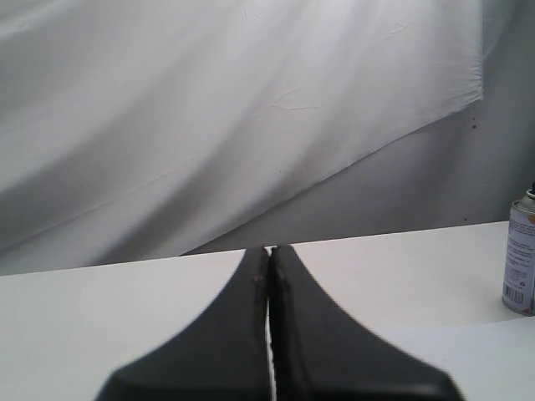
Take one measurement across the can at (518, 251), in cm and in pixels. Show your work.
Real size: about 13.9 cm
Edge pixels: (518, 200), (518, 312)
Apparent size = 312 - 200 = 112 px
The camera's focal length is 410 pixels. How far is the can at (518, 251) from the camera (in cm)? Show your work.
Distance = focal length * real size / apparent size = 410 * 13.9 / 112 = 50.9 cm
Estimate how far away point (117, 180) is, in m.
0.85
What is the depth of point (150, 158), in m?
0.85
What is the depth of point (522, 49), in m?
1.00
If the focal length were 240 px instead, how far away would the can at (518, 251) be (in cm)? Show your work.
Distance = focal length * real size / apparent size = 240 * 13.9 / 112 = 29.8 cm
